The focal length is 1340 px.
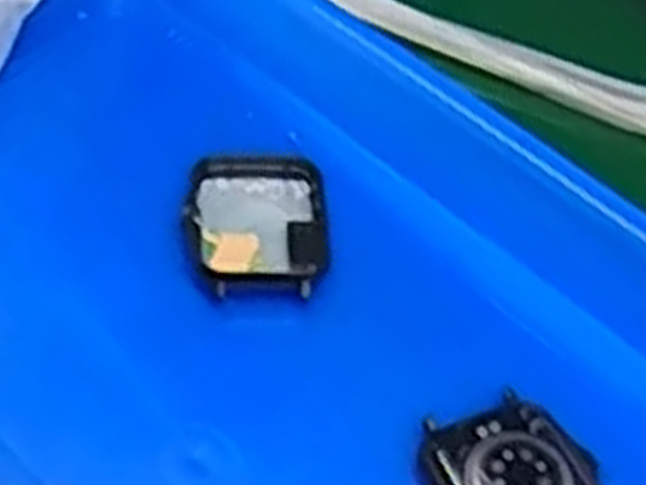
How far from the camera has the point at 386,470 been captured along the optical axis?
0.330 metres

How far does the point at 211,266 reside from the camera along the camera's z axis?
0.353 metres

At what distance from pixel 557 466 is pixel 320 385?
2.46 inches

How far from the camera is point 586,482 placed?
320mm

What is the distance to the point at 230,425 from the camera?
0.337 metres

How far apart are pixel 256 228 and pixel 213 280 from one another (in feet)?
0.079

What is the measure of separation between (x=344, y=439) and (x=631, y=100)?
6.19 inches

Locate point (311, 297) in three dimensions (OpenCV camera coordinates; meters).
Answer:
(-0.003, 0.015, 0.355)

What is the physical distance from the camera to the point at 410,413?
0.339m

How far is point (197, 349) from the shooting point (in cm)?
35.0

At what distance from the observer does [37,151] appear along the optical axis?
43.1 centimetres

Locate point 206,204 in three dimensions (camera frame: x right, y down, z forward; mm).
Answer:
(-32, -10, 367)

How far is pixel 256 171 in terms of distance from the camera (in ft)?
1.240

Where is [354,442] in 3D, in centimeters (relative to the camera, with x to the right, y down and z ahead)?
(0.8, 5.0, 33.4)

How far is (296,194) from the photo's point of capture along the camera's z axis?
0.375 m
